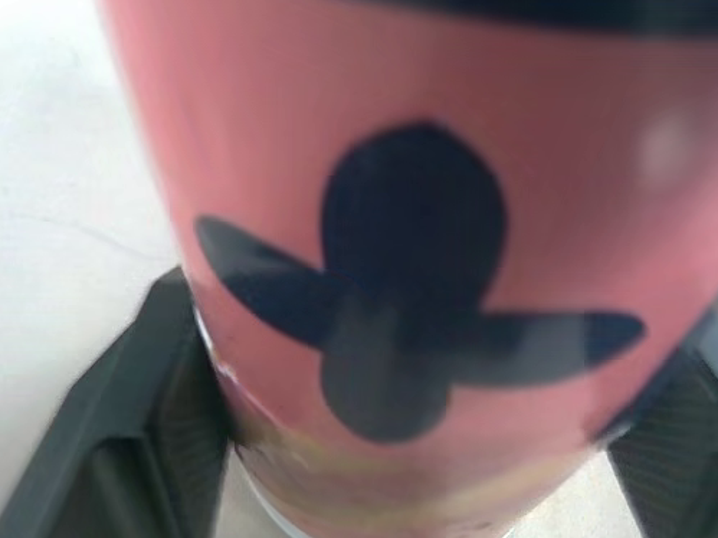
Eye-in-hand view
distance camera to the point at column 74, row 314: 4.4 inches.
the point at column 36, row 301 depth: 4.4 inches.
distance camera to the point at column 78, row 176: 5.4 inches.
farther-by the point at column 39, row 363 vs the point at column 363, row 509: 1.4 inches.
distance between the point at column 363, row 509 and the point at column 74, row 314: 2.9 inches.
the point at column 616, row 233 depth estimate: 1.9 inches.
